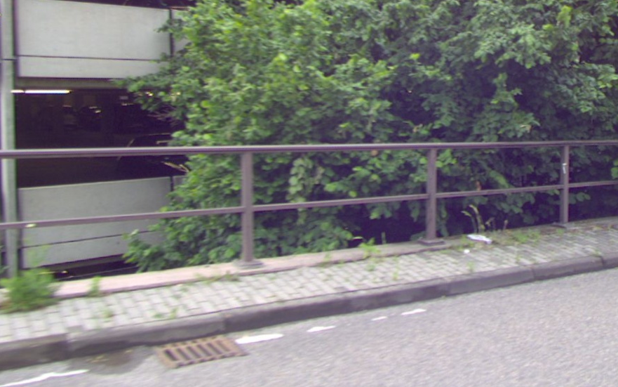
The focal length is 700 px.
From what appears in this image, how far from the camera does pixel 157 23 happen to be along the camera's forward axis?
12.5 metres

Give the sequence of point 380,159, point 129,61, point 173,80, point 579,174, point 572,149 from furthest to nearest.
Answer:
point 129,61, point 173,80, point 579,174, point 572,149, point 380,159

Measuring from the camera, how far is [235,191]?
7791 mm

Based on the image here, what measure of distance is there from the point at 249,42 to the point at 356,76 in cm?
127

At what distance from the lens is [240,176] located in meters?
7.40

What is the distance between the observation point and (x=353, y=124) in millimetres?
7354

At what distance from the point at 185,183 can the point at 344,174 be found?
6.23ft

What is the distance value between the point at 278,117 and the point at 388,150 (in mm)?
1261

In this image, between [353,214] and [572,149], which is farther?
[353,214]

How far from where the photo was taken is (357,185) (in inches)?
302

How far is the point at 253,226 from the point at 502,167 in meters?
3.11

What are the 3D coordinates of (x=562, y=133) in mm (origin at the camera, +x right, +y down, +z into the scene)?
(3353, -750, 8857)

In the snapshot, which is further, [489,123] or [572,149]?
[572,149]

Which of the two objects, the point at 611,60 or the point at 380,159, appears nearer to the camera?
the point at 380,159

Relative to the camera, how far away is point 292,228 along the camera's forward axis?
26.0 ft

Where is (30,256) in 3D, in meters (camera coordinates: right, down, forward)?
(-4.28, 0.89, 11.83)

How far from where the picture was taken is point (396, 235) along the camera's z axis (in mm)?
9467

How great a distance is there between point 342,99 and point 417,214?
1450 mm

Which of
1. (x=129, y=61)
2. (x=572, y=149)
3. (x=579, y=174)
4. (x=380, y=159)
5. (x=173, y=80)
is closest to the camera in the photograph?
(x=380, y=159)

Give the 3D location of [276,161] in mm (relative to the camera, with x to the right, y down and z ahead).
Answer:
(-324, -339, 7561)

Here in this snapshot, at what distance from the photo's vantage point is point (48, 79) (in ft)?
38.7

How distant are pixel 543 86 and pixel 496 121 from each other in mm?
971

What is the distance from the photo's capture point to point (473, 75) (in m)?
8.20
